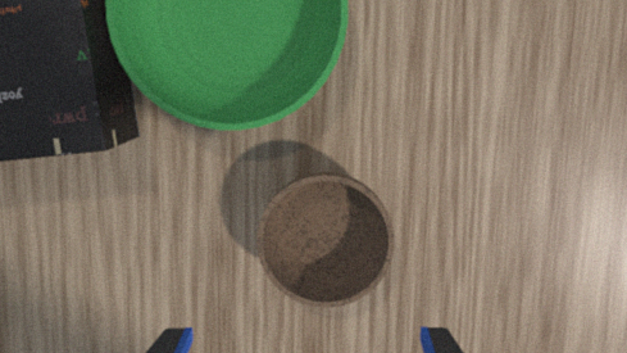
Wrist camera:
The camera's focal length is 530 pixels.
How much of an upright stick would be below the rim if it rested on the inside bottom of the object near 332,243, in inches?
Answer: 0.9
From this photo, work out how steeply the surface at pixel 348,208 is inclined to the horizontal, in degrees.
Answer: 0
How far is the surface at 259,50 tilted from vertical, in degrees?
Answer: 90
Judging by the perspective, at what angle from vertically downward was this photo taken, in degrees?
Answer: 13
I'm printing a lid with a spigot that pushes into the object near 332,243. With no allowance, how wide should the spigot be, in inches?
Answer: 2.3
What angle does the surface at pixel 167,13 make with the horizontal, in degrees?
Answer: 23
